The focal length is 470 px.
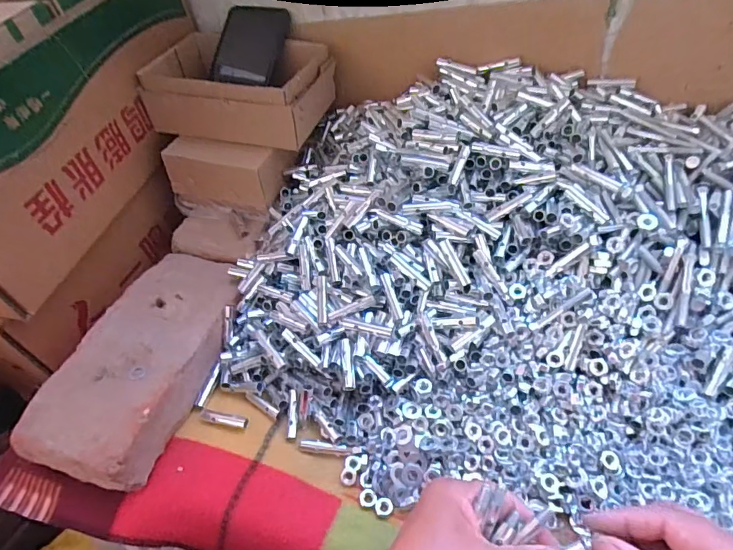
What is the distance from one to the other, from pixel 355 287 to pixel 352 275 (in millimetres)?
12

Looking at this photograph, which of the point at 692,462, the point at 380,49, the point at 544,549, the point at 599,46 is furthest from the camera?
the point at 380,49

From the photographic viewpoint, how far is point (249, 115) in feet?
1.600

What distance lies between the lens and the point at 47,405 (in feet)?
1.262

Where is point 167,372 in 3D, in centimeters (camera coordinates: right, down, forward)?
(-17.1, 8.4, 40.0)

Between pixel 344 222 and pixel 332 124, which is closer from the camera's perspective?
pixel 344 222

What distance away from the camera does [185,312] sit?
1.510ft

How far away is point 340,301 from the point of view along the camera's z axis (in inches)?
17.06

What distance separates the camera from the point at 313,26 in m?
0.539

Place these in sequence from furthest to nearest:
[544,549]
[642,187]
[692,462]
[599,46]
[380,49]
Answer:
[380,49]
[599,46]
[642,187]
[692,462]
[544,549]

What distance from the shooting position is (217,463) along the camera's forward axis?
39.2 cm

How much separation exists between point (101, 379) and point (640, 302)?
0.451 meters

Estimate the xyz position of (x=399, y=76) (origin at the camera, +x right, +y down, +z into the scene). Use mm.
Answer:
(37, -229, 551)

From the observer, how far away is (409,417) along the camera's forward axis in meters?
0.392

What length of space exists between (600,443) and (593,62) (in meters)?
0.369

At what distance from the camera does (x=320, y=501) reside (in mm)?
369

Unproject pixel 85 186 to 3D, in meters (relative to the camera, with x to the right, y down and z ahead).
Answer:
(-0.277, -0.086, 0.460)

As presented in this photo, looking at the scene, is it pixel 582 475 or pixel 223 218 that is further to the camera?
pixel 223 218

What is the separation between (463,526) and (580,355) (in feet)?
0.592

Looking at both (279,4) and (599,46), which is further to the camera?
(279,4)

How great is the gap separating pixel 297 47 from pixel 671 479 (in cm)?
54.4

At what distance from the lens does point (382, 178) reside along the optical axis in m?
0.477

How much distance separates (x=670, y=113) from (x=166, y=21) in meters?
0.551
